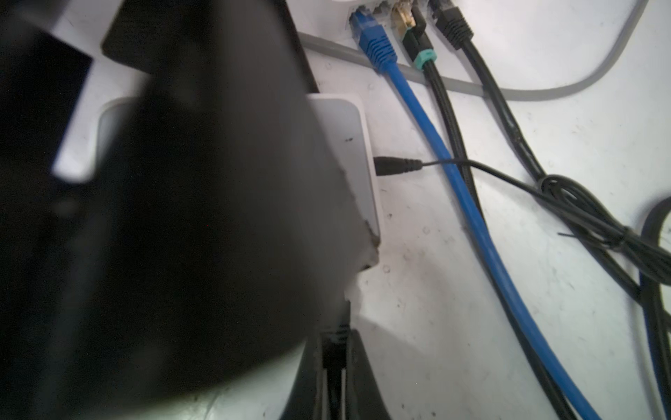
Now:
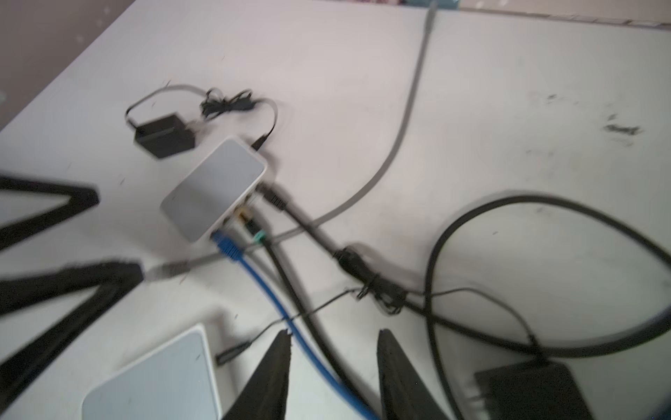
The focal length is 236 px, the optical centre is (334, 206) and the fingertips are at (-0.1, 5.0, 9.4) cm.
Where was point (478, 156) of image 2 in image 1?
out of view
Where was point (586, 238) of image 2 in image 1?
out of view
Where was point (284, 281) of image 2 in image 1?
[446, 133]
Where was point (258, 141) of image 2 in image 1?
out of view
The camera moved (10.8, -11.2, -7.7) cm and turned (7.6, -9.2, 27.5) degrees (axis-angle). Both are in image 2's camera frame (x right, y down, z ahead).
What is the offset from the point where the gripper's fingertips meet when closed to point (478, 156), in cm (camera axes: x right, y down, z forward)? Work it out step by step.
Same point in image 1: out of view, so can't triangulate
Estimated depth ≈ 23.1 cm
Right of the camera ≈ 14.1 cm
Down from the camera ≈ -4.5 cm
From the fingertips = (right, down, depth) − fingertips = (14.1, -4.5, 23.1) − (-0.1, 5.0, 9.4) = (14.2, -9.5, 13.7) cm
Between the fingers? no
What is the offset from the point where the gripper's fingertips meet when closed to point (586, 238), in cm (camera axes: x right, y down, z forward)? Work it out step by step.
Same point in image 1: out of view, so can't triangulate
Estimated depth ≈ 19.0 cm
Right of the camera ≈ 20.4 cm
Down from the camera ≈ 2.4 cm
From the fingertips = (right, down, depth) − fingertips = (20.4, 2.4, 19.0) − (-0.1, 5.0, 9.4) = (20.5, -2.6, 9.6) cm
Between the fingers? no
